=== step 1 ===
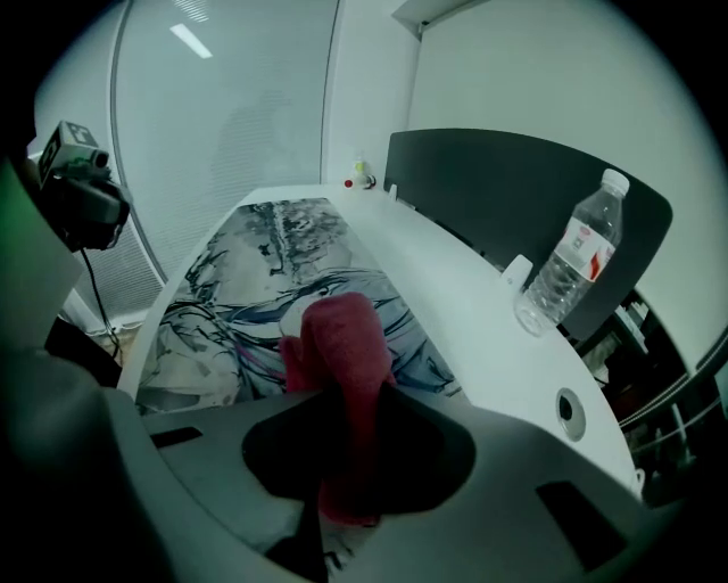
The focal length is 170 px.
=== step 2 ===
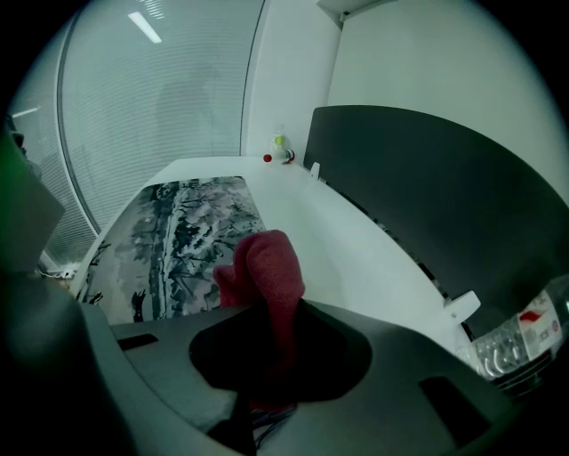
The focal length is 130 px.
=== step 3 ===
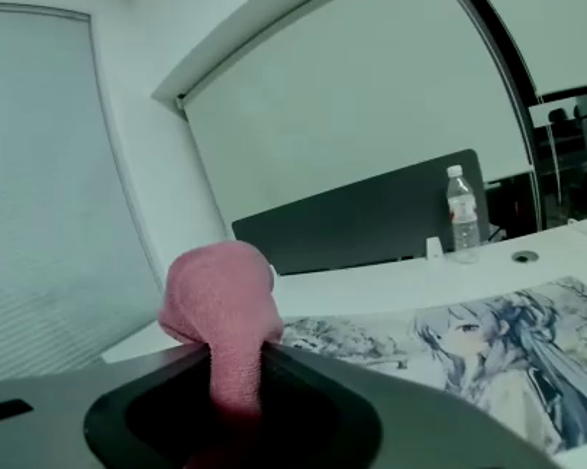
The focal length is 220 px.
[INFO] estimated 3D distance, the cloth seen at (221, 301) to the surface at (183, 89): 126.5 cm
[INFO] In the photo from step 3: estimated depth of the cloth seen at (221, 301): 10.1 cm
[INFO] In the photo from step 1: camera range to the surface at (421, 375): 13.9 cm
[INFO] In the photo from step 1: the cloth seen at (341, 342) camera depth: 10.7 cm
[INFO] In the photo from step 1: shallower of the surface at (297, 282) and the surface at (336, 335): The surface at (336, 335)
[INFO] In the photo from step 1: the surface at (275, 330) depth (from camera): 15.7 cm
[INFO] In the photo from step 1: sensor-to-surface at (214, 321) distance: 15.3 cm
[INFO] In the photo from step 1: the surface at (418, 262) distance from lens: 27.7 cm
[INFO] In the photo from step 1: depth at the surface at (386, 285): 22.4 cm
